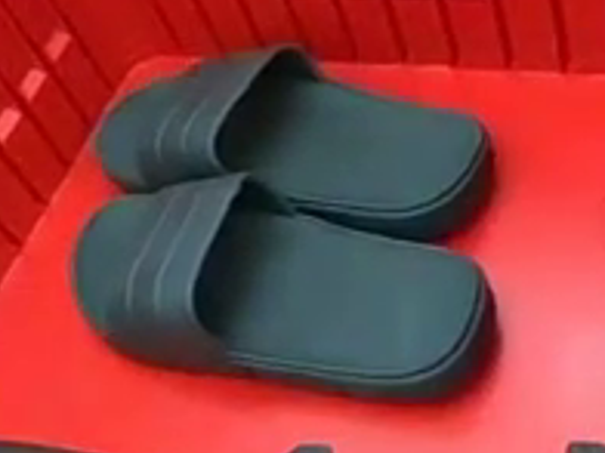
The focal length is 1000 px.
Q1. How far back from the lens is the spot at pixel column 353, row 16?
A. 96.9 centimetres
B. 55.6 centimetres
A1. B

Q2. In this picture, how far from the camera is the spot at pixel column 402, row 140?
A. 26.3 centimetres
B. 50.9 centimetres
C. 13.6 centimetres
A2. B

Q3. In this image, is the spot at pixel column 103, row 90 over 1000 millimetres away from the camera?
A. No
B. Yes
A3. A

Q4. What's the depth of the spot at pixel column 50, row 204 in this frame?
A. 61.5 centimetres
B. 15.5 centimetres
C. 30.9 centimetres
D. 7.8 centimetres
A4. A

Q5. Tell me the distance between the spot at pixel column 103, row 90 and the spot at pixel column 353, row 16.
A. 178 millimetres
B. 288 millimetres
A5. A

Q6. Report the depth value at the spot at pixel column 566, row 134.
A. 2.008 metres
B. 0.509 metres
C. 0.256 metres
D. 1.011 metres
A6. B

